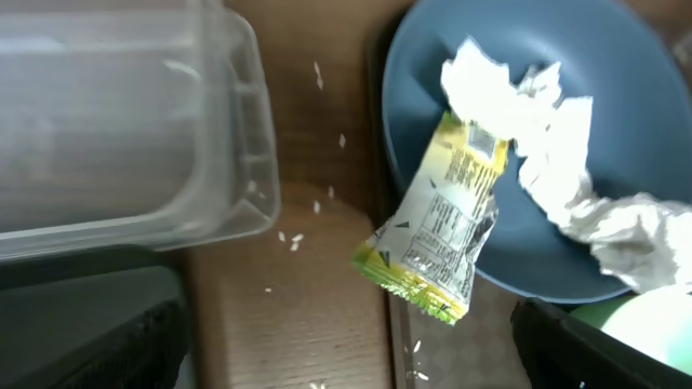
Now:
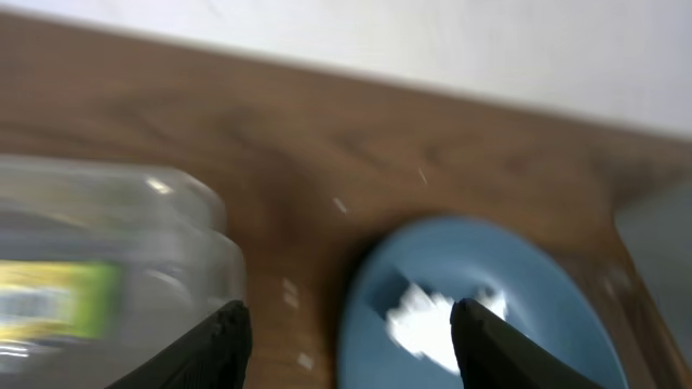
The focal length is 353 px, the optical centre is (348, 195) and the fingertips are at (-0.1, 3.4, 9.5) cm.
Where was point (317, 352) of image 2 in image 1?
[356, 133]
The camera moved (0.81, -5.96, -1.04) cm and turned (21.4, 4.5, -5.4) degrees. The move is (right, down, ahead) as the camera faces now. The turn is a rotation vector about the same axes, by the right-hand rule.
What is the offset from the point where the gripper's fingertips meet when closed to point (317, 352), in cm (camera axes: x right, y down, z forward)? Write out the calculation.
Match in image 1: (356, 133)
Lens distortion: small
With the camera's turn undone = (356, 133) rotated by (-21.4, -4.5, 5.4) degrees = (327, 266)
Shift in y = 266 − 352 = -86 px
Pixels from centre = 266 − 195 = 71 px
Depth = (focal length × move down − pixels from centre × move ahead) ÷ shift = (353 × (-5.96) − 71 × (-1.04)) ÷ (-86) = (-2103.88 − (-73.84)) ÷ (-86) = -2030.04 ÷ (-86) = 23.6 cm
Right of the camera = (x − centre x) × depth ÷ focal length = (317 − 348) × 23.6 ÷ 353 = -2.1 cm
Down from the camera = (y − centre y) × depth ÷ focal length = (352 − 195) × 23.6 ÷ 353 = 10.5 cm
From the fingertips = (right, down, depth) − fingertips = (-2.1, 10.5, 23.6) − (-0.1, 3.4, 9.5) = (-2.0, 7.1, 14.1) cm
Would closing now pinch that exact spot? no
